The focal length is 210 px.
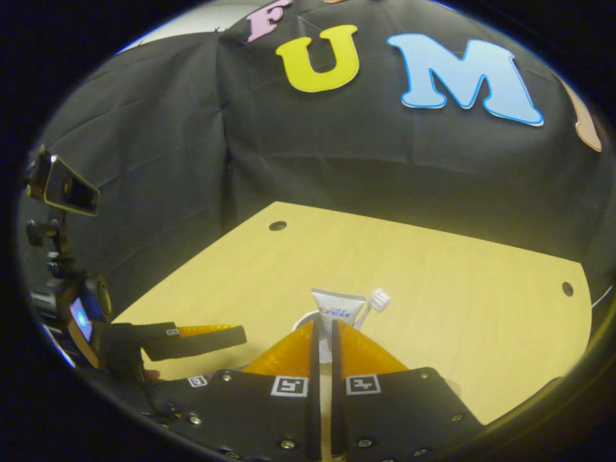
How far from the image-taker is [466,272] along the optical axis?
331 mm

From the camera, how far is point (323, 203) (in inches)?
30.94

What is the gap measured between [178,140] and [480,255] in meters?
1.131

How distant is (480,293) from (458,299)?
2.25 inches

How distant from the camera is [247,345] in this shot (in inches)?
11.03

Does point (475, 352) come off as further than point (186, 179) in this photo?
No

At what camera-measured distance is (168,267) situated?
0.755 m

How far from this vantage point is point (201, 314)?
0.343 meters

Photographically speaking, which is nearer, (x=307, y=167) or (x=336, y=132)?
(x=336, y=132)

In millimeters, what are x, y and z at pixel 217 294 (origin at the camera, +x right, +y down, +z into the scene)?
(-194, 149, 384)

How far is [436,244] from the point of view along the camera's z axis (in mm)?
432

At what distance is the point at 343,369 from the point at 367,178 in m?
0.624

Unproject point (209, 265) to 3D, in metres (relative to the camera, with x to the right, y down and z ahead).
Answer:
(-0.251, 0.098, 0.473)

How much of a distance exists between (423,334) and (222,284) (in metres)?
0.404

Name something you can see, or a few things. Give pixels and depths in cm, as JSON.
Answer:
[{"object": "wall", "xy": [362, 167], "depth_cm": 60.7}]

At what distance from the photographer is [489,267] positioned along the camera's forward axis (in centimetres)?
31.7

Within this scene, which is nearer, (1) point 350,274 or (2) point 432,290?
(2) point 432,290

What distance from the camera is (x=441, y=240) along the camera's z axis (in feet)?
1.435
